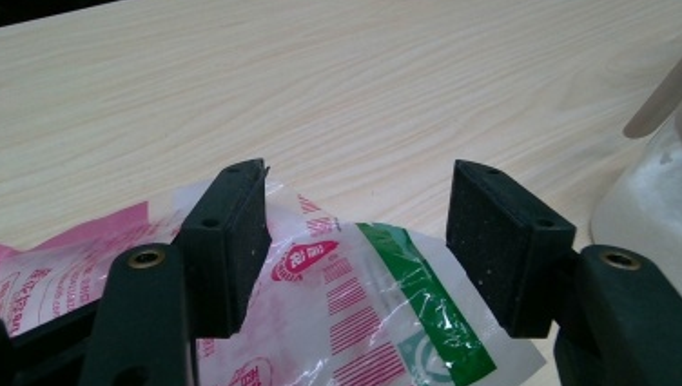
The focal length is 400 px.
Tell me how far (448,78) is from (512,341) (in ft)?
0.89

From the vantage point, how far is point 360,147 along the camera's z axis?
27.0cm

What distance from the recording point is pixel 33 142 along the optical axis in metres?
0.27

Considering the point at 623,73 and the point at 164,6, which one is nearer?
the point at 623,73

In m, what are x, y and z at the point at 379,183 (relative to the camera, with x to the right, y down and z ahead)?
(0.024, -0.006, 0.249)

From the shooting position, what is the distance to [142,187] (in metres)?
0.25

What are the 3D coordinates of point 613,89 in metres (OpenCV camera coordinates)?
(0.214, -0.081, 0.311)

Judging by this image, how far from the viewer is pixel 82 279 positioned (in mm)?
144

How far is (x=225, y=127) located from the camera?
0.924 ft

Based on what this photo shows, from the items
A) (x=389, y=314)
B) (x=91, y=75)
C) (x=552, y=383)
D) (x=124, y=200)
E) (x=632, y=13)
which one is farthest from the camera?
(x=632, y=13)

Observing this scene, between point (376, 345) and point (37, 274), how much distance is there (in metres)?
0.14

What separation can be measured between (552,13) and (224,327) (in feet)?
1.44

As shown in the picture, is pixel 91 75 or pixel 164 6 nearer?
pixel 91 75

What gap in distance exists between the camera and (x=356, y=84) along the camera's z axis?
0.32 m

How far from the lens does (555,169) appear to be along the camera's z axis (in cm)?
25.7

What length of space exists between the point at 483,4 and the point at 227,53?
261mm

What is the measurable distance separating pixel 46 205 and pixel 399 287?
0.23 meters

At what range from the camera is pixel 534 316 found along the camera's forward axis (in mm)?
81

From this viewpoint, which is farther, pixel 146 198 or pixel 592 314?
pixel 146 198

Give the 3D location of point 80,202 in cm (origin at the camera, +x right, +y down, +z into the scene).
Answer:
(-16.1, 0.6, 23.9)

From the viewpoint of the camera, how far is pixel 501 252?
8.4cm

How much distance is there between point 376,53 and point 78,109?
24.4 cm

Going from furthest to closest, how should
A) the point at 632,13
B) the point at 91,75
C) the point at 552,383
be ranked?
the point at 632,13, the point at 91,75, the point at 552,383
